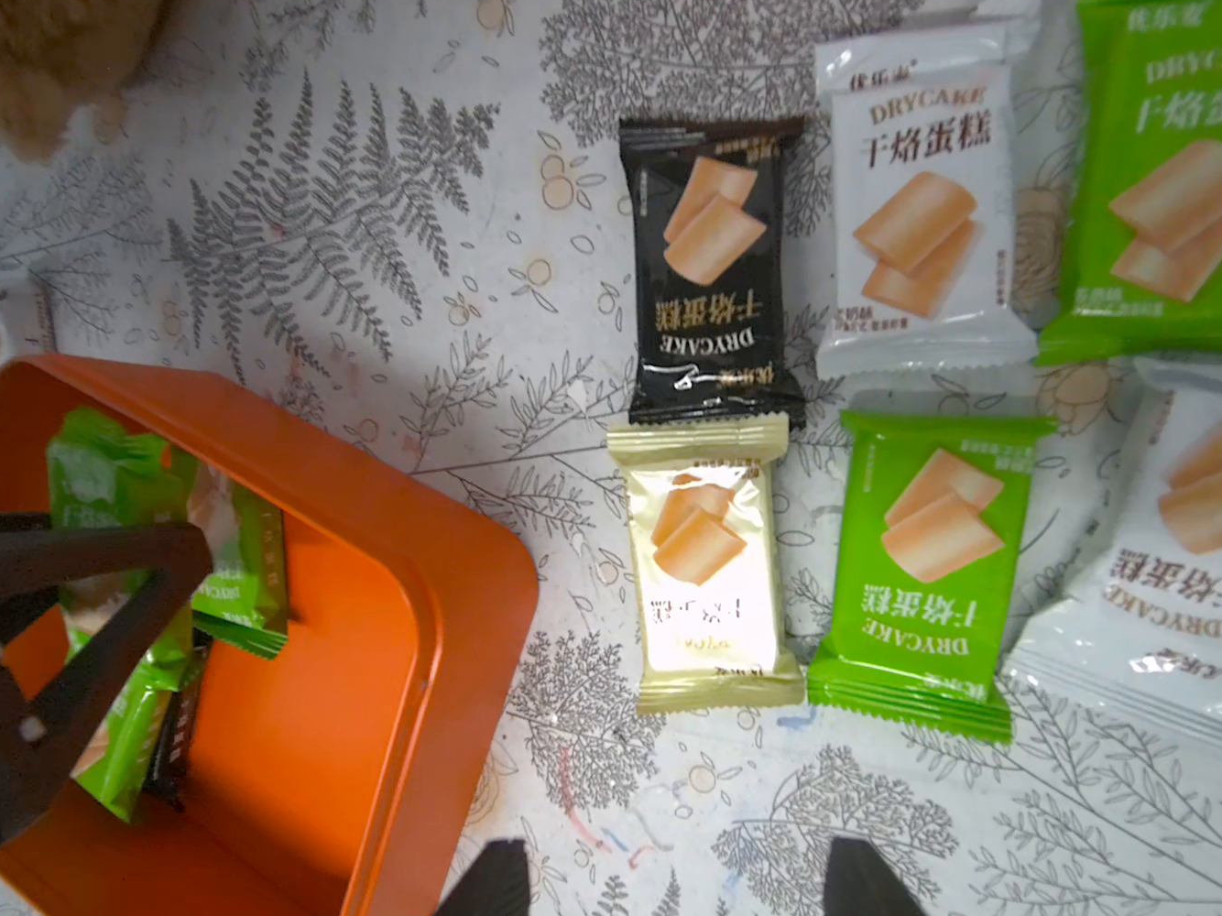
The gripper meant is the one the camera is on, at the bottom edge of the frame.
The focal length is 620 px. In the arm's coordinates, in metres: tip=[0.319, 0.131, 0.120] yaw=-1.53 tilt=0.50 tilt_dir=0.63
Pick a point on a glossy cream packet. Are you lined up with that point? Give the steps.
Glossy cream packet: at (693, 466)
Spot straight below the gripper: (768, 688)
Error right in the picture: about -0.021 m
Error up in the picture: about 0.060 m
Picture right, in the arm's axes = (cos(yaw), sin(yaw)) = (cos(-1.53), sin(-1.53)) = (0.041, -0.999)
Picture up, in the arm's axes = (-sin(yaw), cos(yaw)) = (0.999, 0.041)
Move = error right * picture right + error up * picture up = -0.021 * (0.041, -0.999) + 0.060 * (0.999, 0.041) = (0.059, 0.023) m
Goal = tip + move = (0.319, 0.131) + (0.059, 0.023) = (0.378, 0.154) m
Distance to move = sqrt(0.059^2 + 0.023^2) = 0.063 m
Lined up (within 0.02 m)? 0.063 >= 0.02, so no
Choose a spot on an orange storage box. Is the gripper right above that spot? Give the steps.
Orange storage box: at (253, 905)
Spot straight below the gripper: (768, 688)
Error right in the picture: about -0.213 m
Error up in the picture: about -0.108 m
Picture right, in the arm's axes = (cos(yaw), sin(yaw)) = (cos(-1.53), sin(-1.53)) = (0.041, -0.999)
Picture up, in the arm's axes = (-sin(yaw), cos(yaw)) = (0.999, 0.041)
Move = error right * picture right + error up * picture up = -0.213 * (0.041, -0.999) + (-0.108) * (0.999, 0.041) = (-0.117, 0.208) m
Goal = tip + move = (0.319, 0.131) + (-0.117, 0.208) = (0.202, 0.339) m
Distance to move = sqrt((-0.117)^2 + 0.208^2) = 0.239 m
Lined up (within 0.02 m)? 0.239 >= 0.02, so no
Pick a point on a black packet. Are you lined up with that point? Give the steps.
Black packet: at (712, 348)
Spot straight below the gripper: (768, 688)
Error right in the picture: about -0.016 m
Error up in the picture: about 0.092 m
Picture right, in the arm's axes = (cos(yaw), sin(yaw)) = (cos(-1.53), sin(-1.53)) = (0.041, -0.999)
Picture up, in the arm's axes = (-sin(yaw), cos(yaw)) = (0.999, 0.041)
Move = error right * picture right + error up * picture up = -0.016 * (0.041, -0.999) + 0.092 * (0.999, 0.041) = (0.091, 0.020) m
Goal = tip + move = (0.319, 0.131) + (0.091, 0.020) = (0.410, 0.151) m
Distance to move = sqrt(0.091^2 + 0.020^2) = 0.093 m
Lined up (within 0.02 m)? 0.093 >= 0.02, so no
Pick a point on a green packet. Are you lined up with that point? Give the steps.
Green packet: at (1206, 47)
Spot straight below the gripper: (768, 688)
Error right in the picture: about 0.097 m
Error up in the picture: about 0.147 m
Picture right, in the arm's axes = (cos(yaw), sin(yaw)) = (cos(-1.53), sin(-1.53)) = (0.041, -0.999)
Picture up, in the arm's axes = (-sin(yaw), cos(yaw)) = (0.999, 0.041)
Move = error right * picture right + error up * picture up = 0.097 * (0.041, -0.999) + 0.147 * (0.999, 0.041) = (0.151, -0.091) m
Goal = tip + move = (0.319, 0.131) + (0.151, -0.091) = (0.470, 0.040) m
Distance to move = sqrt(0.151^2 + (-0.091)^2) = 0.176 m
Lined up (within 0.02 m)? 0.176 >= 0.02, so no
